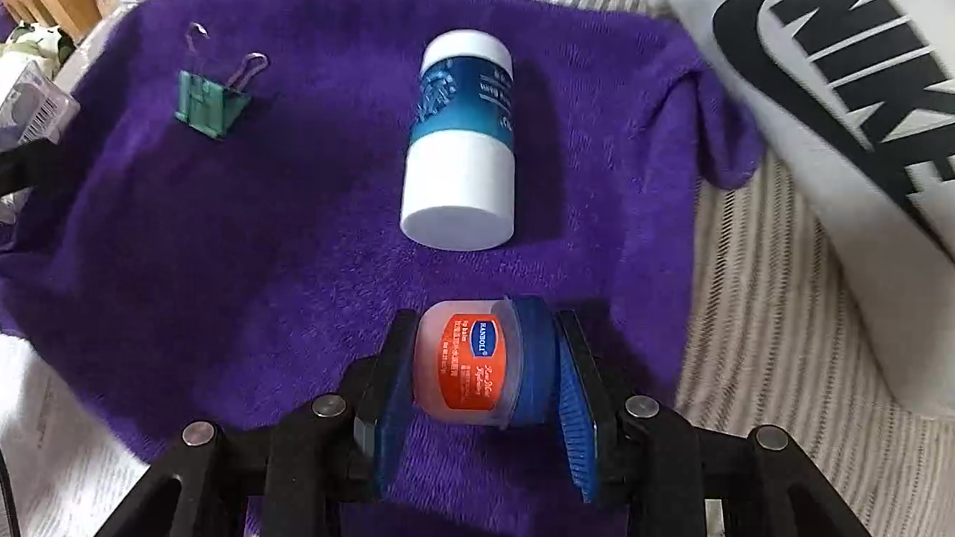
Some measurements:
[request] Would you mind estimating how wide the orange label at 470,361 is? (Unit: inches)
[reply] around 0.7 in
